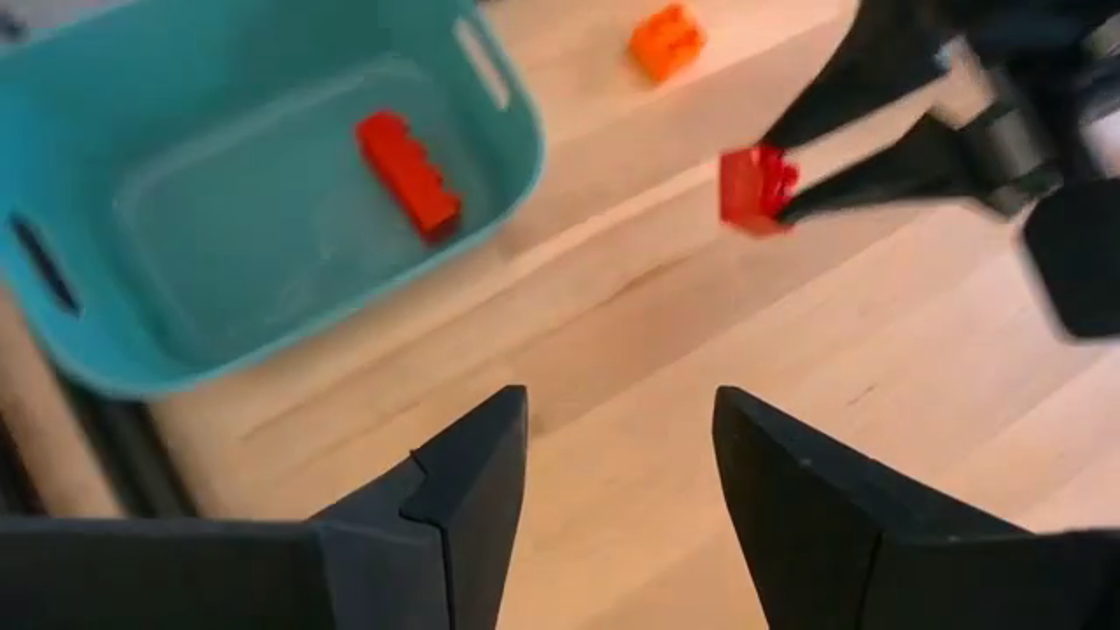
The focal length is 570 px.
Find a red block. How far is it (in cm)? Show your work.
Location: (394, 154)
Edges: (368, 117), (452, 232)
Size in pixels = sqrt((452 - 368)^2 + (232 - 117)^2) = 142 px
Actual size ≈ 7.2 cm
Depth = focal length * actual size / size in pixels = 570 * 7.2 / 142 = 28.9 cm
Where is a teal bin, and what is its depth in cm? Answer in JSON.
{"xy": [207, 233], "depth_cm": 29.5}
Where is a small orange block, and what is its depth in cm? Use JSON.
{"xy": [667, 42], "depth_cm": 33.4}
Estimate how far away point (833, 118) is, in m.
0.230
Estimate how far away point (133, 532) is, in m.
0.036
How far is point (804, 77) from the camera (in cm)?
37.2
